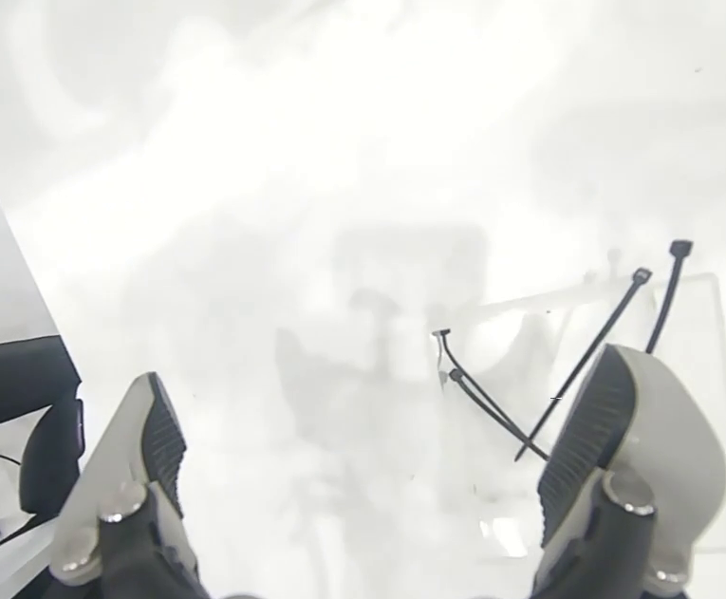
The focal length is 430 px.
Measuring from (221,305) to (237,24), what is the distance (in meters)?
0.132

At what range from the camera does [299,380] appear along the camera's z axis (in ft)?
0.679

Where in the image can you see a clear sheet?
[698,325]

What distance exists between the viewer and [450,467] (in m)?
0.189

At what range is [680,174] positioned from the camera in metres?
0.169

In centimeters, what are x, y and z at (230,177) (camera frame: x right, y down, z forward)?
(-6.5, -5.8, 21.6)

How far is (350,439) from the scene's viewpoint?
0.200 m

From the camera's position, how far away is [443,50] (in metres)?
0.192

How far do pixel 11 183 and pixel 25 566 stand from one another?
33.6 cm

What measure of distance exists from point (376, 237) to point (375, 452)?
0.101 m

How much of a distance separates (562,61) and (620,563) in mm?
184

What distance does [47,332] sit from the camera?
1.105 m

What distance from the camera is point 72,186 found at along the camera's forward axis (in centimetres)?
23.8

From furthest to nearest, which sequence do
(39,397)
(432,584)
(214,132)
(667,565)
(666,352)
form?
(39,397) → (214,132) → (432,584) → (666,352) → (667,565)

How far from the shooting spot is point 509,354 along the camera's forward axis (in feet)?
0.601

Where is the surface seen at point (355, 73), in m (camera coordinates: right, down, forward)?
(-0.003, -0.099, 0.201)

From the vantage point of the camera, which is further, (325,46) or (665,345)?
(325,46)

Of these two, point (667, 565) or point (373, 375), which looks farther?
point (373, 375)
